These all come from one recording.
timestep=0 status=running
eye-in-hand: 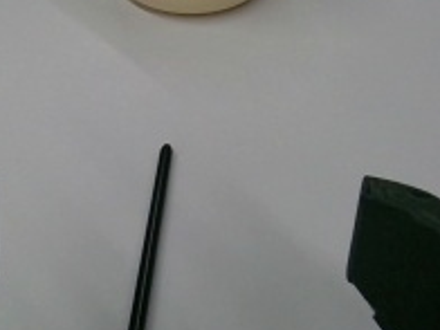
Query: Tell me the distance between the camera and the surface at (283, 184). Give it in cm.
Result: 21.5
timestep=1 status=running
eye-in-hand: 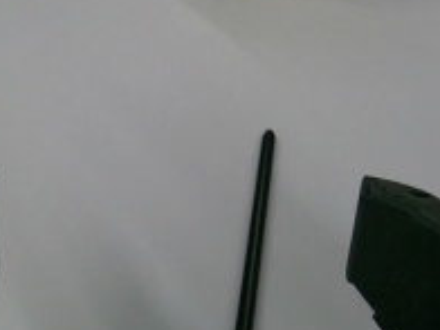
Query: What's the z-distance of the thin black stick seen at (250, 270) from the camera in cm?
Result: 17.6
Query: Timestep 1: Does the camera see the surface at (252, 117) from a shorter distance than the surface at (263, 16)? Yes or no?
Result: Yes
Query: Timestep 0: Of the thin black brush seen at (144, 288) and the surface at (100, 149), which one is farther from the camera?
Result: surface at (100, 149)
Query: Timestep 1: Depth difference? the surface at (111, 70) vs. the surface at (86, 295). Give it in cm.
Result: 6.8
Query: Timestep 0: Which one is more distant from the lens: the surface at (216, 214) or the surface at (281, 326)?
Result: surface at (216, 214)
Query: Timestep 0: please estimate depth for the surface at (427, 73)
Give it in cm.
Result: 27.0
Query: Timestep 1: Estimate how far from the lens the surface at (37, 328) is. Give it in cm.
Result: 16.0
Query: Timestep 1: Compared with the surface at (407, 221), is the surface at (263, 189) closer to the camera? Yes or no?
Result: No
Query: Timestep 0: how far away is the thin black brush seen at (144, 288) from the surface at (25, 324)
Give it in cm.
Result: 4.5
